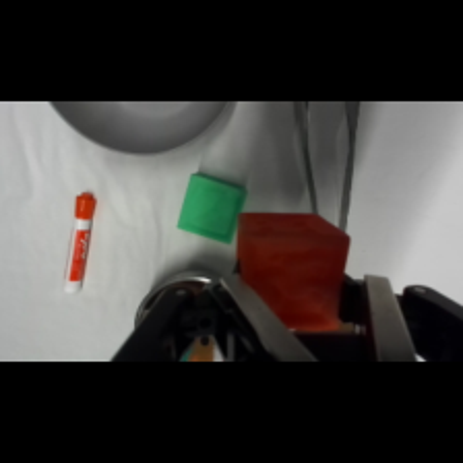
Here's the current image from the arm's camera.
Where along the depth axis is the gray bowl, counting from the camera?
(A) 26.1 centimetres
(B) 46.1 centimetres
A
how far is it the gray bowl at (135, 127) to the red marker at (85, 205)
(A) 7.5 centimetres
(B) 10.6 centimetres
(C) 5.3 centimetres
B
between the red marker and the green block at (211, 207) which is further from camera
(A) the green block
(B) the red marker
B
